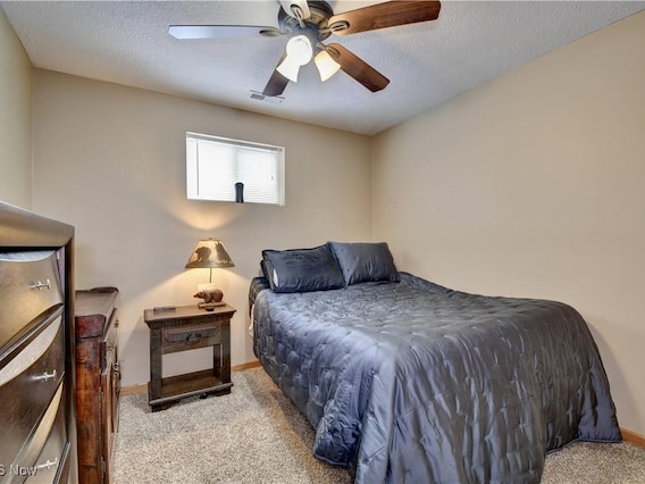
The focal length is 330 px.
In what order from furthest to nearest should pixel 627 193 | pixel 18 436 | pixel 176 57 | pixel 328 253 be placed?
1. pixel 328 253
2. pixel 176 57
3. pixel 627 193
4. pixel 18 436

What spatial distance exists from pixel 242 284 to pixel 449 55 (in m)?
2.53

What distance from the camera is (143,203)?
2.76 metres

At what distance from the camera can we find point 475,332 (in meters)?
1.47

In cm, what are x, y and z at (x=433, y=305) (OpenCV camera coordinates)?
(73, 41, 209)

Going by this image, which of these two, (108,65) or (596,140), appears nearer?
(596,140)

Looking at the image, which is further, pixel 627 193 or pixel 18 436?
pixel 627 193

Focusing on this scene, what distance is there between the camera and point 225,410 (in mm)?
2306

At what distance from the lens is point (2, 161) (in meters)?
1.91

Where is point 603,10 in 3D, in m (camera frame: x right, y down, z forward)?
(1.62, -1.33, 1.80)

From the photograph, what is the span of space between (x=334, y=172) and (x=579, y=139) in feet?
7.35

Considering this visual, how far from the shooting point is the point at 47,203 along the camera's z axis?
2.46 metres

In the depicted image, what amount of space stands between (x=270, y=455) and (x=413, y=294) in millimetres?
1425

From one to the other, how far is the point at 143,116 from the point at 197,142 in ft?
1.46

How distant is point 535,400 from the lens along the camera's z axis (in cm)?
149

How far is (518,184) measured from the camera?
2.40m

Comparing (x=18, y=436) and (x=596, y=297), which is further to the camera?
(x=596, y=297)

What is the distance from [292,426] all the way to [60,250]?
1.69 meters

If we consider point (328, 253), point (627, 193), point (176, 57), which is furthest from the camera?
point (328, 253)

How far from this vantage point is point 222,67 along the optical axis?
2428 mm

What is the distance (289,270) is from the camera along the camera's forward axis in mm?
2699

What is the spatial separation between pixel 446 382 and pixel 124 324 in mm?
2509

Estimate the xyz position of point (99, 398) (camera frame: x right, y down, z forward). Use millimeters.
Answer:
(-814, 572, 1230)
